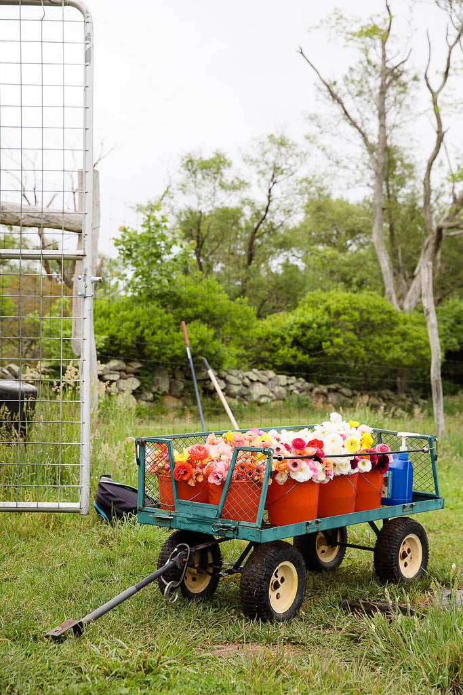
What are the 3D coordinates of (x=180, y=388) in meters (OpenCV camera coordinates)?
(-0.85, 0.68, 10.52)

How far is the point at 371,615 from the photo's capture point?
3.11 meters

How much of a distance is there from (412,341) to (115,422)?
32.1 feet

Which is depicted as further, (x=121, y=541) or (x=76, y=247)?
(x=76, y=247)

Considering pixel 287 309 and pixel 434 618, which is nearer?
pixel 434 618

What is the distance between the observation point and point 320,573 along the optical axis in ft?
12.8

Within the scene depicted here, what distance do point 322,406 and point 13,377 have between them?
261 inches

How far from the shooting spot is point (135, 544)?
4.12 meters

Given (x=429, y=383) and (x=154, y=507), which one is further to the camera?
(x=429, y=383)

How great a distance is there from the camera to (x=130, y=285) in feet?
33.6

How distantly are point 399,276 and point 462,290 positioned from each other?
2270mm

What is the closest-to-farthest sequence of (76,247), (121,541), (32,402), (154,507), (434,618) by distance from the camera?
1. (434,618)
2. (154,507)
3. (121,541)
4. (32,402)
5. (76,247)

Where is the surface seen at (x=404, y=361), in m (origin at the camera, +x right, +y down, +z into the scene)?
(3.96, 0.32, 14.46)

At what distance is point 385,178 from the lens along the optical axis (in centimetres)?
2039

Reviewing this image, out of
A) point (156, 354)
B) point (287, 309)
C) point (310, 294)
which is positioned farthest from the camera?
point (287, 309)

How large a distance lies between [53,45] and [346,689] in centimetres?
379

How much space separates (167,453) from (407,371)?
12826 millimetres

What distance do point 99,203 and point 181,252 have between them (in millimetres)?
4046

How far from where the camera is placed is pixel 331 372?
14.0 meters

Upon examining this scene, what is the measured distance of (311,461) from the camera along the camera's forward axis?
3.11m

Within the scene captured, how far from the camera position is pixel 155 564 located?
3.80 metres

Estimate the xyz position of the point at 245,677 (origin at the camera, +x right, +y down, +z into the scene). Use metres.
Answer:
(0.05, 1.26, 2.42)

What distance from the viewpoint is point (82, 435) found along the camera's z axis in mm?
3863
